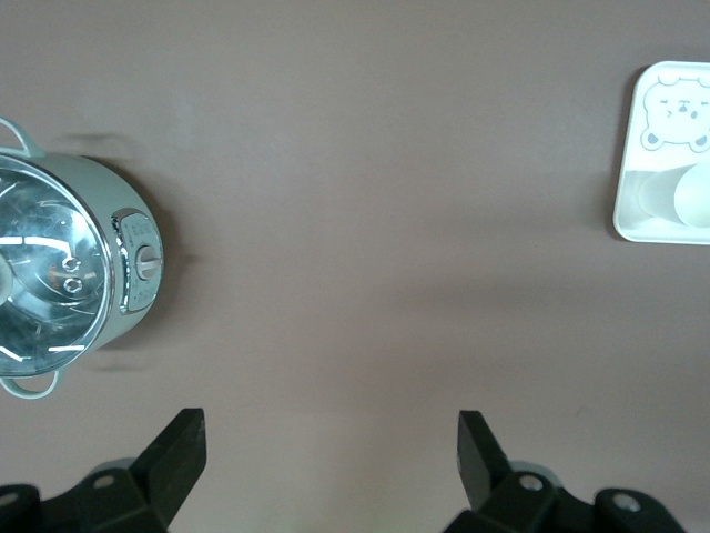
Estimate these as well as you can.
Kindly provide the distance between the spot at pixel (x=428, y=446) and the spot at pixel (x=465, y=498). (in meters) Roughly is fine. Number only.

0.11

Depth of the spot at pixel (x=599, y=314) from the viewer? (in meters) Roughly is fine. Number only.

0.60

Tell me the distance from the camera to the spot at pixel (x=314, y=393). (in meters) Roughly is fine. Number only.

0.62

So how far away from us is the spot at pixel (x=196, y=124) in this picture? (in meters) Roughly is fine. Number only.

0.55

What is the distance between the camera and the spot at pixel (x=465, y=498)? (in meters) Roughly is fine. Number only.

0.65

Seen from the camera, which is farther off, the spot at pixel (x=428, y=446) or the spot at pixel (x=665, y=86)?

spot at pixel (x=428, y=446)

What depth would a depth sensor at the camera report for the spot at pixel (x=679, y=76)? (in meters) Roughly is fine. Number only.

0.53

